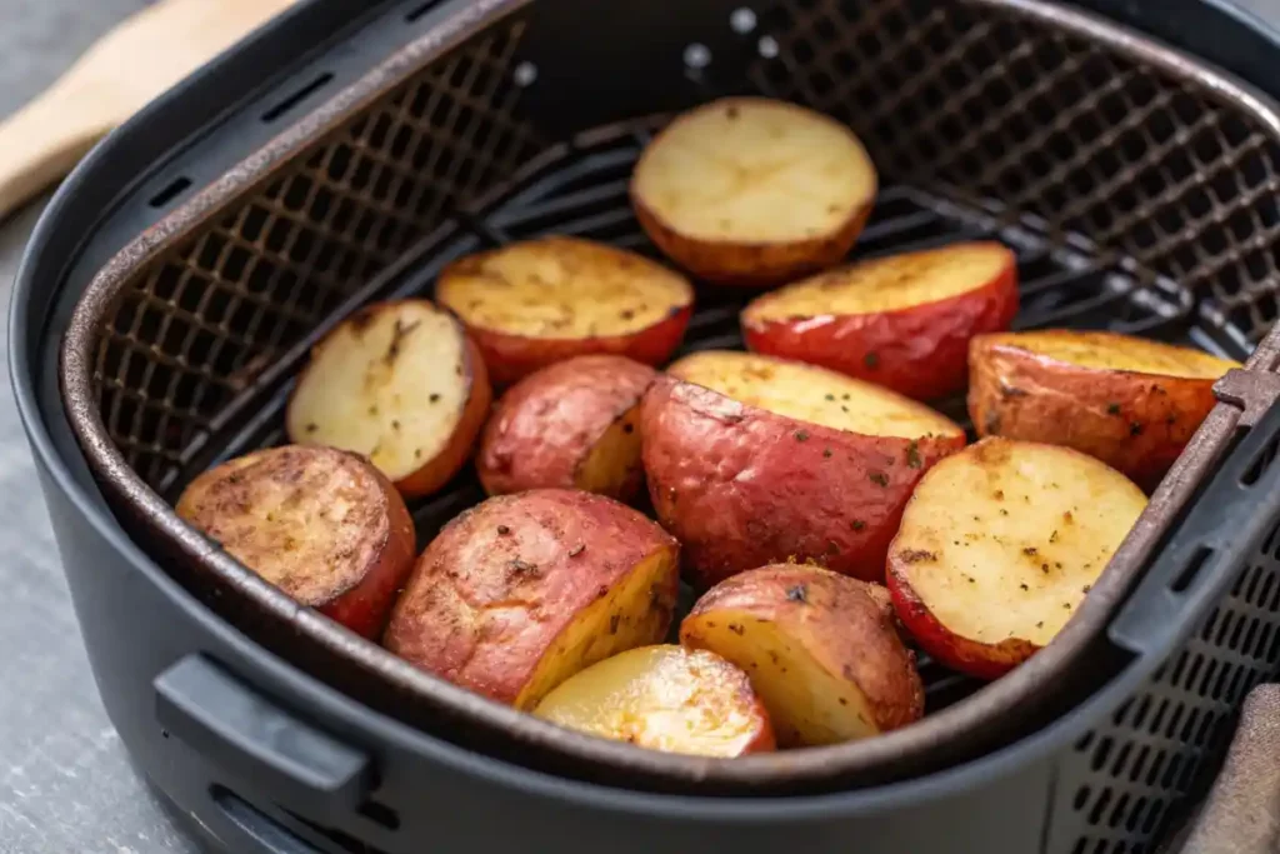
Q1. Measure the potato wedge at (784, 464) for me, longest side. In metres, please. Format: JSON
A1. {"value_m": 0.059}

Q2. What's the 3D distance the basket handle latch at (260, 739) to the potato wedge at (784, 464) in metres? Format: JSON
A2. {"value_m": 0.115}

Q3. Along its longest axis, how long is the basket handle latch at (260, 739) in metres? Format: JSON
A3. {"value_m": 0.036}

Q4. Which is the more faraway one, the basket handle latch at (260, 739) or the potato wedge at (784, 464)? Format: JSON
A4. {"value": "potato wedge"}

